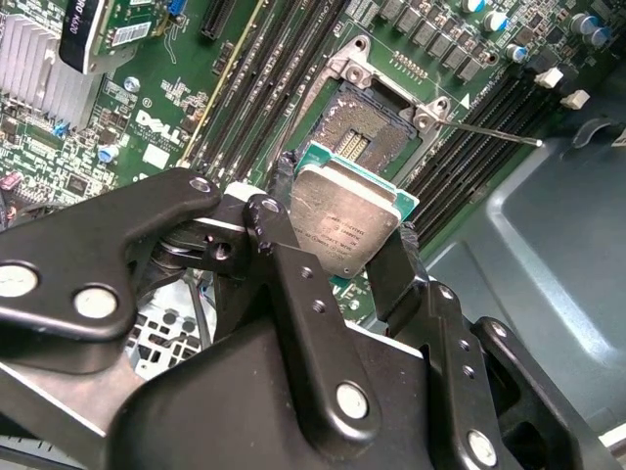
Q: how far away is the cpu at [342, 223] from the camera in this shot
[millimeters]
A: 144
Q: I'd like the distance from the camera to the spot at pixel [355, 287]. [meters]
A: 0.284
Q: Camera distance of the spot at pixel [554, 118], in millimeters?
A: 215
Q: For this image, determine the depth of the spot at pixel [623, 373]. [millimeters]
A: 137
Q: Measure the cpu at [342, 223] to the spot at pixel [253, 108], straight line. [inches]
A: 4.1
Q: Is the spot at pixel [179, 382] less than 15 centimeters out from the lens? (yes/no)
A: yes
